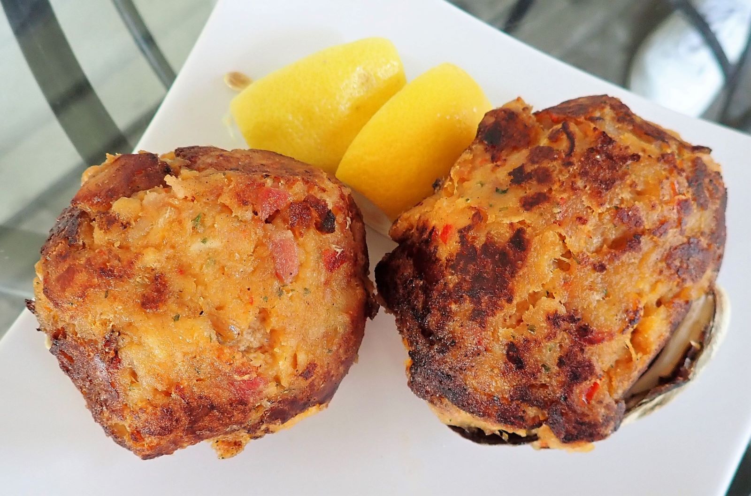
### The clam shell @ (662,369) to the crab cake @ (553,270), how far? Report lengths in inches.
1.7 inches.

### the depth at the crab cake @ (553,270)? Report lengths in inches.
7.0 inches.

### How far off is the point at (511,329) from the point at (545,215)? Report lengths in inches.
1.2 inches.

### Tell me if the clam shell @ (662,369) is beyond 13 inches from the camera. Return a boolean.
False

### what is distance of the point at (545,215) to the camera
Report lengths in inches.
7.0 inches.

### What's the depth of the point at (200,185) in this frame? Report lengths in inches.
7.3 inches.

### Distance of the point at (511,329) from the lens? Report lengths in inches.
7.2 inches.

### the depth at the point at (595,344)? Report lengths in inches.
7.0 inches.

